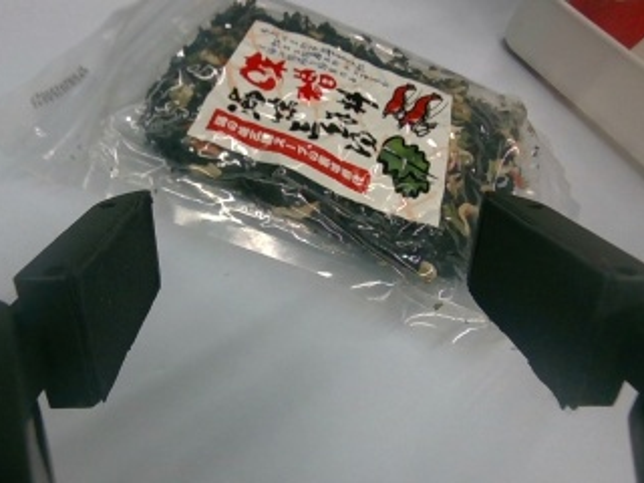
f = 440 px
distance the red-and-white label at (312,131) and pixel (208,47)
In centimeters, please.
around 7.5 centimeters

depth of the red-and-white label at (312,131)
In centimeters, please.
around 20.9 centimeters

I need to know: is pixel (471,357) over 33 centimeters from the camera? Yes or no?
no

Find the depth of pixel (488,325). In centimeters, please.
around 21.4 centimeters

